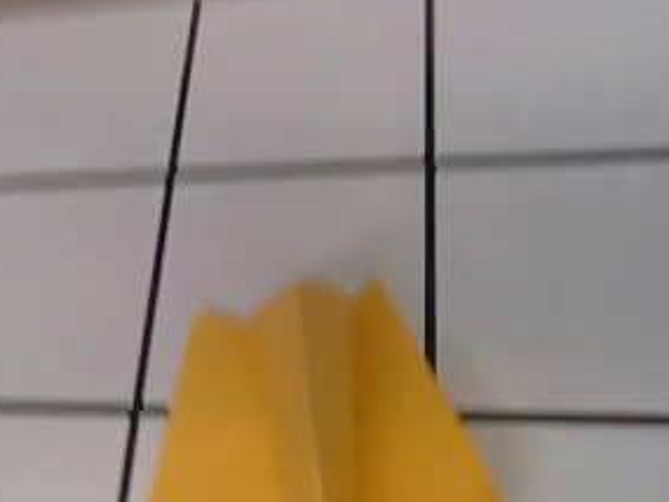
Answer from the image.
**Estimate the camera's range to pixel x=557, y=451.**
The distance between the camera and pixel x=557, y=451 comes out to 29.5 cm.

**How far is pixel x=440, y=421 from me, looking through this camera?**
Along the camera's viewing axis, pixel x=440, y=421 is 28.5 cm out.

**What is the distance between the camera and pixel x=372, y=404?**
Measured from the camera, pixel x=372, y=404 is 29.6 cm away.

